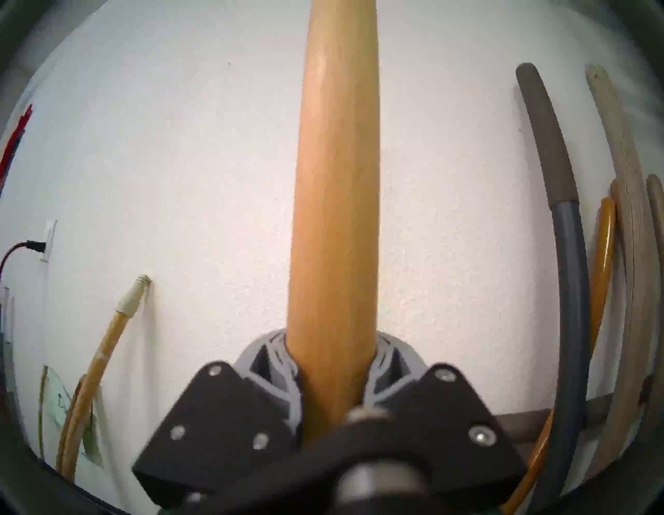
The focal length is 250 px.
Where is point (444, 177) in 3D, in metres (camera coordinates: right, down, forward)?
(0.155, -0.100, 0.326)

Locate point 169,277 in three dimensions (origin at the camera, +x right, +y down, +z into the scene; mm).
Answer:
(-259, 41, 392)

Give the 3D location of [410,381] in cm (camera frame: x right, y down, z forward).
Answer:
(2.6, 4.1, 7.7)

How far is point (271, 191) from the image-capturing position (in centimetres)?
38.2

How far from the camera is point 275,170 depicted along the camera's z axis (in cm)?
38.8

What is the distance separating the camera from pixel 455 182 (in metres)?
0.321

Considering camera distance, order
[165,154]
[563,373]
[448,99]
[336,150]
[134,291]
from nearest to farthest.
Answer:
[336,150], [563,373], [448,99], [134,291], [165,154]

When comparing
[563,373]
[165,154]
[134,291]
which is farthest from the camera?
[165,154]

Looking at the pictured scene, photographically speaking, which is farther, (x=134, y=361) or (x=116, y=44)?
(x=116, y=44)

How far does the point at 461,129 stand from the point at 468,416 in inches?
15.06

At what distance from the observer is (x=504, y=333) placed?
10.68 inches

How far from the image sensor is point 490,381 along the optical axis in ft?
0.866

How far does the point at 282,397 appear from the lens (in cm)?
7.2

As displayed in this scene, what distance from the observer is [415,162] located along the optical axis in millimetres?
339

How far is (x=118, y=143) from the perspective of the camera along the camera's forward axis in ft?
1.675

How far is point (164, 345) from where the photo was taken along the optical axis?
36.9 cm

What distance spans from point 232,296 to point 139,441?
0.319 metres

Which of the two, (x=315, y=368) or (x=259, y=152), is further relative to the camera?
(x=259, y=152)

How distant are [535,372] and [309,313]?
12.80 inches

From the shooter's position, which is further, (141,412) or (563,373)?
(141,412)

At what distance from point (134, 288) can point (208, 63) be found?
1.625ft

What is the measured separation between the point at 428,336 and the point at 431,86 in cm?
36.4

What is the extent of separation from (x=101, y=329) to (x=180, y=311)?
0.694 feet
